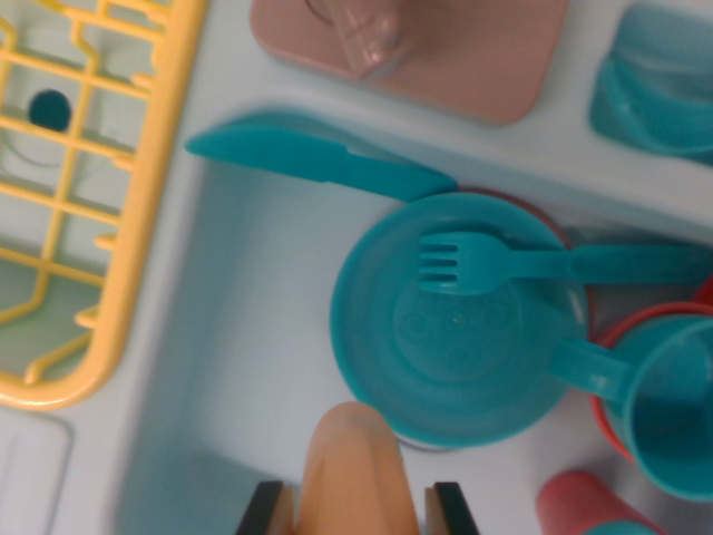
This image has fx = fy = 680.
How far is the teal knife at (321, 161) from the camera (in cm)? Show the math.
Real span ≈ 1.5 cm
Edges: (317, 181), (326, 139)
Span in pixels = √((326 - 317)² + (181 - 139)²) = 43 px
Depth = focal length × real span / span in pixels = 680 × 1.5 / 43 = 23.7 cm
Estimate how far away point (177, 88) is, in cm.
20.1
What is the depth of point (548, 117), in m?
0.205
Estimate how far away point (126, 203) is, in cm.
20.5
